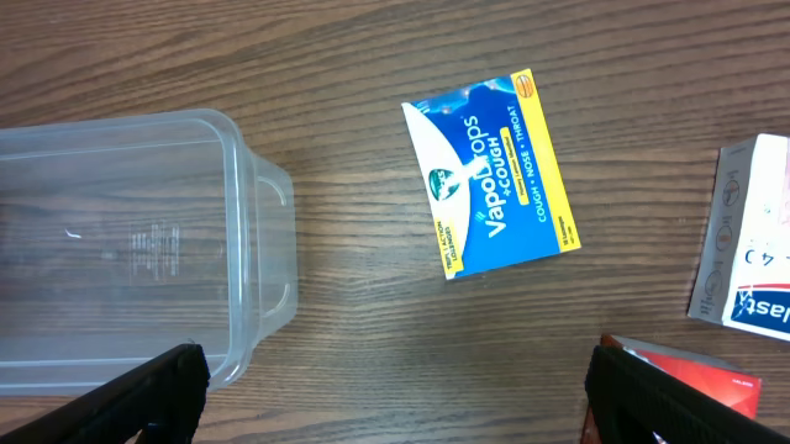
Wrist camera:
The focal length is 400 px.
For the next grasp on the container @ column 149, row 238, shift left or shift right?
left

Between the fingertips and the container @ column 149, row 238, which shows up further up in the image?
the container @ column 149, row 238

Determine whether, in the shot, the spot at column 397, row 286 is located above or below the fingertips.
above

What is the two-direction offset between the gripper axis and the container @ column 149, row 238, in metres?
left by 0.183 and down by 0.066

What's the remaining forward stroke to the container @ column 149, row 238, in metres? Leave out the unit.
0.193

